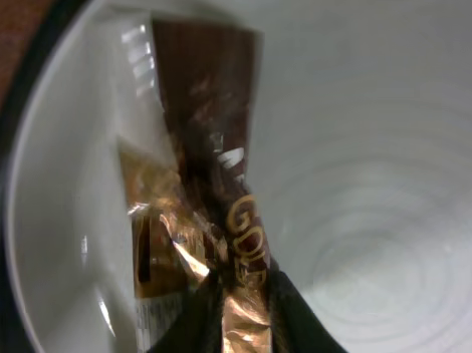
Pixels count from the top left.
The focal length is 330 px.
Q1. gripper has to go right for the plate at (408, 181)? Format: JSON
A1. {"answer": true}

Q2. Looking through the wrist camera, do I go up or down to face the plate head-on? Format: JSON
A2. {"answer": "up"}

